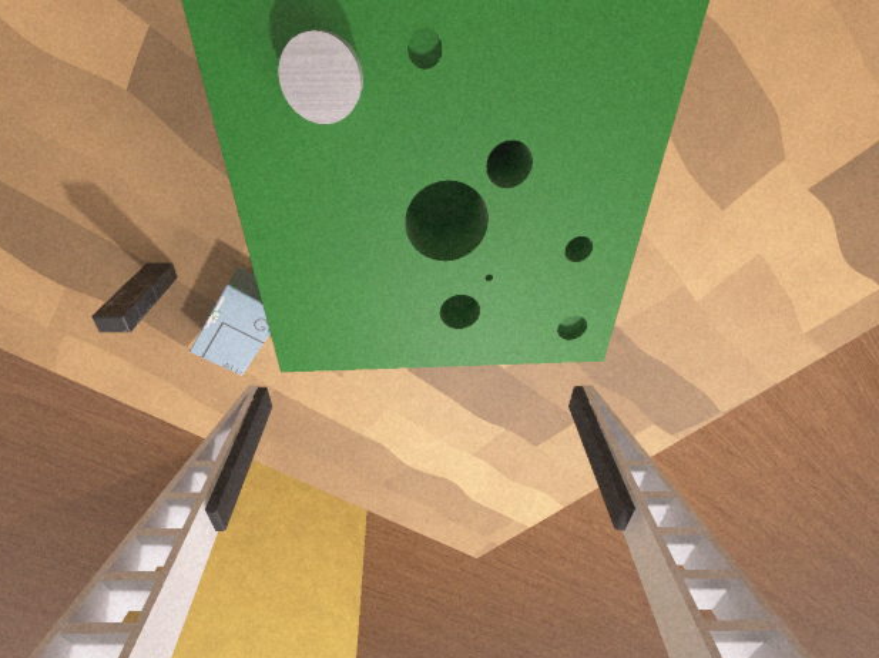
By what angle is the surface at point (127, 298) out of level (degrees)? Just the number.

90

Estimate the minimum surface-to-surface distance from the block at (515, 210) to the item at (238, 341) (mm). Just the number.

7

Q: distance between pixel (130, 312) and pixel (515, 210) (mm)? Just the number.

238

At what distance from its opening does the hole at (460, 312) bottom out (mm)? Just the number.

24

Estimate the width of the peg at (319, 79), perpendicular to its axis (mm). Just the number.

33

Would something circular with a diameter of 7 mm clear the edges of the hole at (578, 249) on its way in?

yes

